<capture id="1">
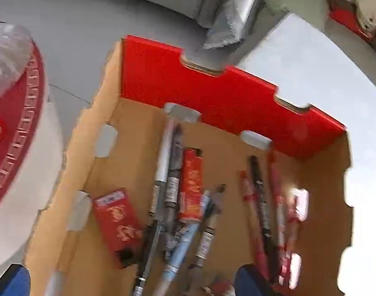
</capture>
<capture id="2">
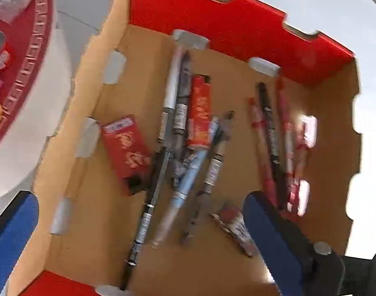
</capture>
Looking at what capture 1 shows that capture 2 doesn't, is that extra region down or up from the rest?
up

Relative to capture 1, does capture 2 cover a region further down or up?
down

